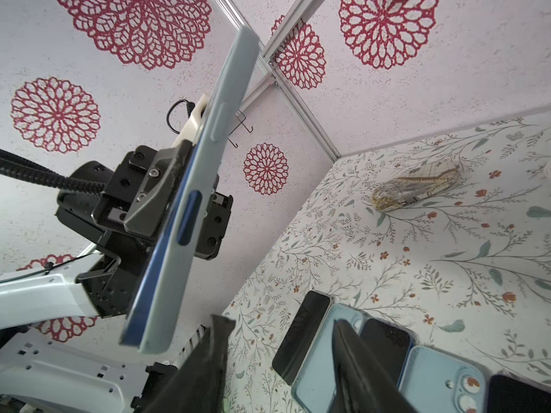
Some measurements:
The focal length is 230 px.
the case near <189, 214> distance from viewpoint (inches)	4
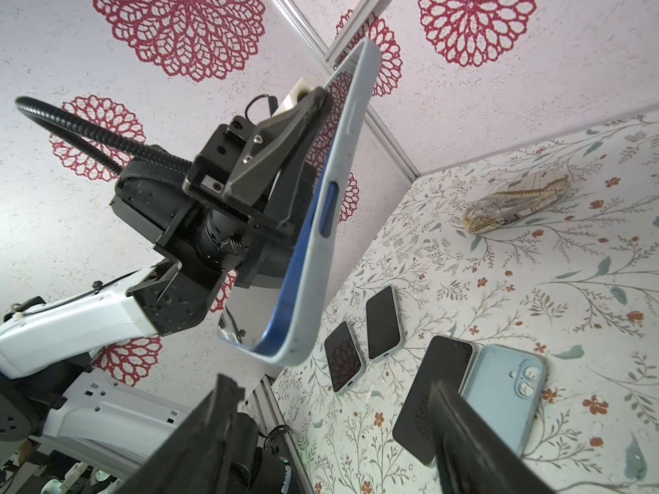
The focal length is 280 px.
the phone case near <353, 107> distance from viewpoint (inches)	5
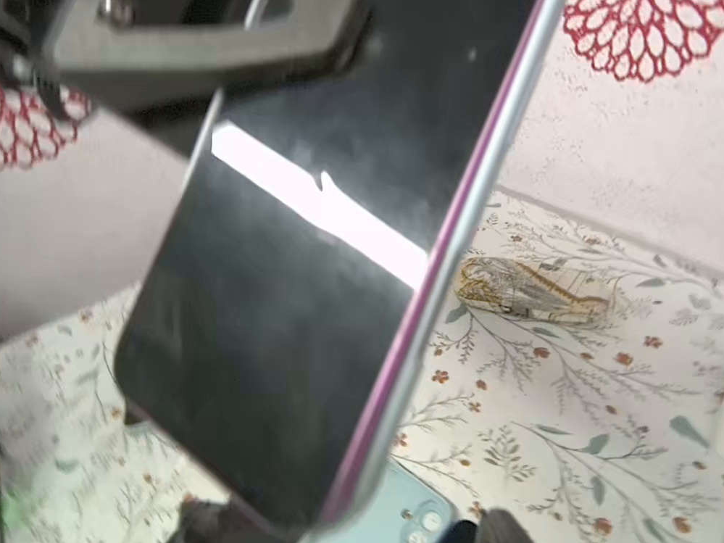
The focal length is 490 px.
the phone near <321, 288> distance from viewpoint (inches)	4
